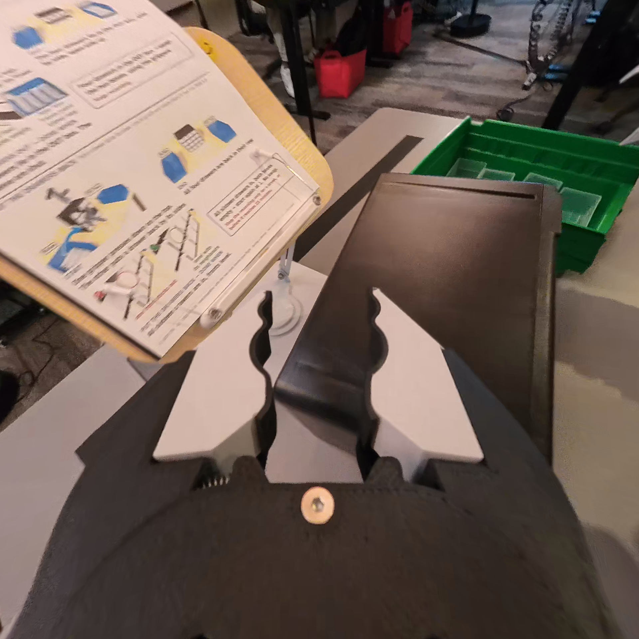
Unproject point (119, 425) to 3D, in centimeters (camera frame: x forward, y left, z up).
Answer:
(6.8, 5.1, -2.7)

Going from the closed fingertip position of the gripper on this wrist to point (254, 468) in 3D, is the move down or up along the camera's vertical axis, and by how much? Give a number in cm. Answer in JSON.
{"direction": "down", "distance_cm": 4.8}

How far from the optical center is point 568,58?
2137mm

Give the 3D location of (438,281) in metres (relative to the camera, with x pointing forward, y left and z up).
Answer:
(0.203, -0.090, 0.029)

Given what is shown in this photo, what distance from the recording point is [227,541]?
4.5 centimetres

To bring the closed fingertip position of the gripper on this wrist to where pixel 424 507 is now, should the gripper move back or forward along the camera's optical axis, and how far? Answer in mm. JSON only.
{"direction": "back", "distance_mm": 103}

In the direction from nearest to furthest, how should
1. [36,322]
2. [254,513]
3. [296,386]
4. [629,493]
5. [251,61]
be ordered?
[254,513] < [296,386] < [629,493] < [36,322] < [251,61]

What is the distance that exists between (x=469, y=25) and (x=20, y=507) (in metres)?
4.289

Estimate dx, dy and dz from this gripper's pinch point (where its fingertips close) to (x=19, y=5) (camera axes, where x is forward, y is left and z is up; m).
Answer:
(0.091, 0.271, 0.269)

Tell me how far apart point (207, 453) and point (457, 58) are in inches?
144.84

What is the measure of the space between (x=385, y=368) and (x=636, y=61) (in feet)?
10.240

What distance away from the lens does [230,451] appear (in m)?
0.065

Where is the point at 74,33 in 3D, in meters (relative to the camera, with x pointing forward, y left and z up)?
(0.250, 0.229, 0.266)

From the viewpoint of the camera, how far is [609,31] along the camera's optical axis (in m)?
1.128

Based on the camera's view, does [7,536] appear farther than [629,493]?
Yes

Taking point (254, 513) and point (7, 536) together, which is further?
point (7, 536)

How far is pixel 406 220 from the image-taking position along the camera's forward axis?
0.792 ft

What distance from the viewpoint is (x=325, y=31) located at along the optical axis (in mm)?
2374

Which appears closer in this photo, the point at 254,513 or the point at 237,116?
the point at 254,513

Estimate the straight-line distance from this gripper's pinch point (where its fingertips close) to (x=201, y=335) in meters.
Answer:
0.180

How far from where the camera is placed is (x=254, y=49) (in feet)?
11.249

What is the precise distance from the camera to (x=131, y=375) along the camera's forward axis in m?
0.452

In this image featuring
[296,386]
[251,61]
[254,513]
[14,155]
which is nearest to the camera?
[254,513]

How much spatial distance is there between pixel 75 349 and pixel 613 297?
6.321 feet

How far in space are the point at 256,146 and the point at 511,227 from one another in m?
0.287

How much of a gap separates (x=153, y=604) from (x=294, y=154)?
40.0 centimetres

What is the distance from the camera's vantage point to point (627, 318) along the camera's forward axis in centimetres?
38.0
